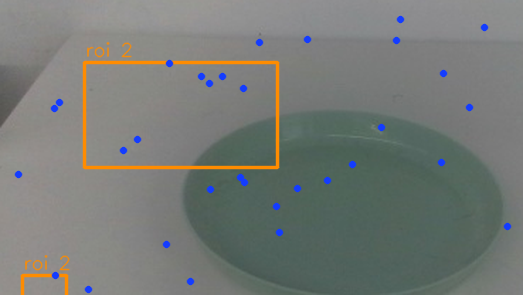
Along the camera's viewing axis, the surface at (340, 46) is 60.3 centimetres out.
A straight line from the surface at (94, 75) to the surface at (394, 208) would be 29.8 centimetres long.
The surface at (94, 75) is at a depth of 55.8 centimetres.
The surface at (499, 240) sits 34.8 centimetres from the camera.
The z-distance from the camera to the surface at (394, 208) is 37.5 centimetres.
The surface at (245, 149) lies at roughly 42.4 centimetres from the camera.
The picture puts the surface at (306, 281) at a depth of 32.2 centimetres.
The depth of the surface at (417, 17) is 59.9 centimetres.
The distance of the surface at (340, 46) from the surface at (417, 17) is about 7.7 centimetres.
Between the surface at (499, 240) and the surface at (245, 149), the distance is 17.1 centimetres.
